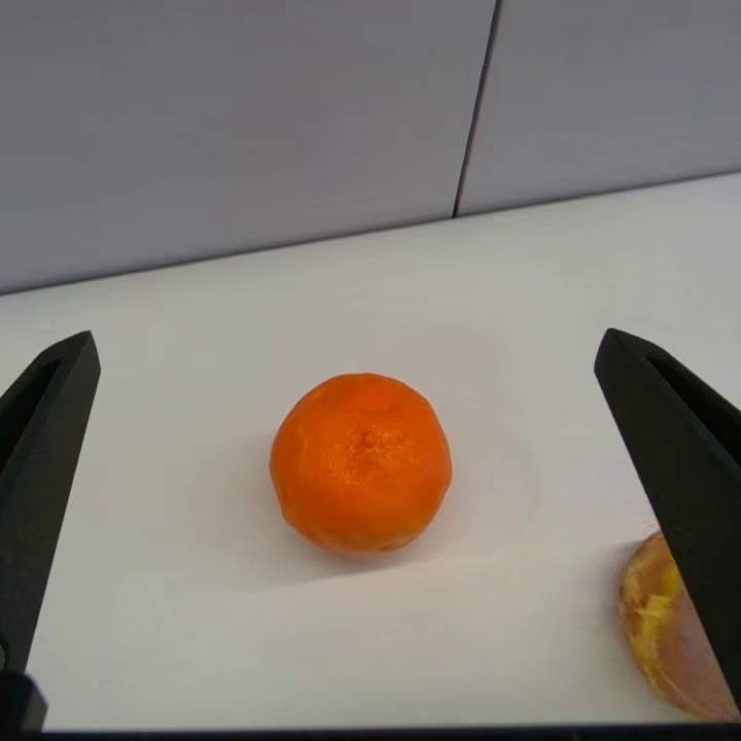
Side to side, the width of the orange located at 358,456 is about 0.072 m.
